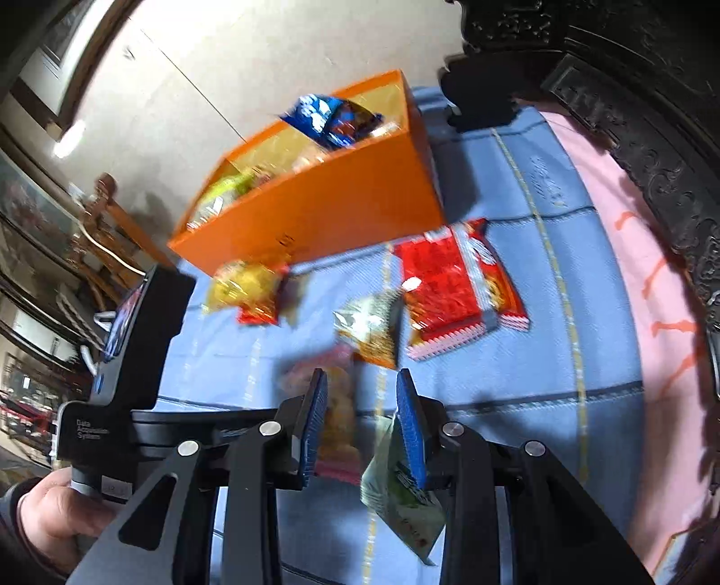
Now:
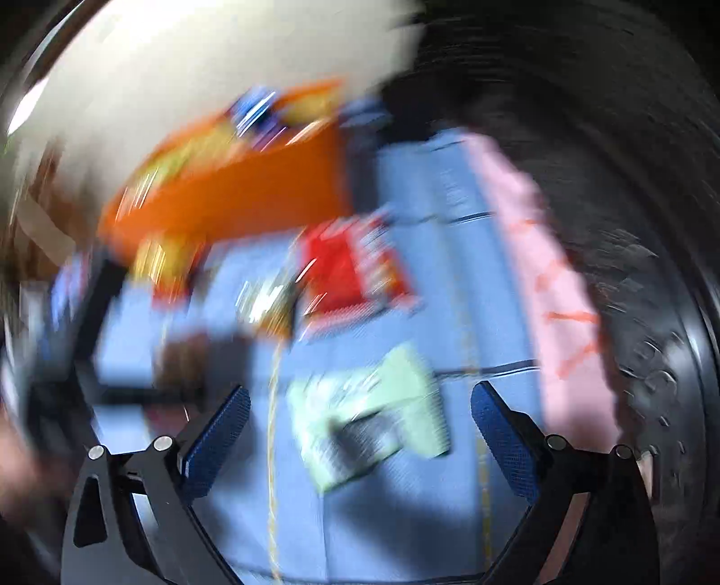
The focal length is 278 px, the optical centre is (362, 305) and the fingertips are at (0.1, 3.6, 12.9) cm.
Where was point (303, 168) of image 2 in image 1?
[387, 165]
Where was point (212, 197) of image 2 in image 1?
[291, 205]
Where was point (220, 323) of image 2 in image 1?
[315, 350]
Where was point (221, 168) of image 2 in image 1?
[296, 172]
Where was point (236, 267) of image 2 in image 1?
[327, 285]
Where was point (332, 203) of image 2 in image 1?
[423, 207]
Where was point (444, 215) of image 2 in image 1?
[542, 211]
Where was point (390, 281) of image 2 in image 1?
[498, 294]
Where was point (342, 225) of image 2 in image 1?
[439, 230]
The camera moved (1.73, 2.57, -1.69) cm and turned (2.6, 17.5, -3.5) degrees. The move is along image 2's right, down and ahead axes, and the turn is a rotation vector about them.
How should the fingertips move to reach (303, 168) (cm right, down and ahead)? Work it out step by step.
In image 1: (387, 165)
Lens distortion: too large to triangulate
Depth by eye ≈ 22.7 cm
Right of the camera ≈ -5.3 cm
Down from the camera ≈ -12.5 cm
Offset = (right, down, depth) - fingertips = (-5.3, -12.5, 22.7) - (0.1, 3.6, 12.9) = (-5.4, -16.1, 9.8) cm
Is that point where the fingertips would close? no
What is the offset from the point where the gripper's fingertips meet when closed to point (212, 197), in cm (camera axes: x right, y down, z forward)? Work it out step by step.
In image 1: (291, 205)
Lens distortion: too large to triangulate
Depth by eye ≈ 24.2 cm
Right of the camera ≈ -15.5 cm
Down from the camera ≈ -11.2 cm
Offset = (right, down, depth) - fingertips = (-15.5, -11.2, 24.2) - (0.1, 3.6, 12.9) = (-15.6, -14.8, 11.3) cm
Is that point where the fingertips would close? no
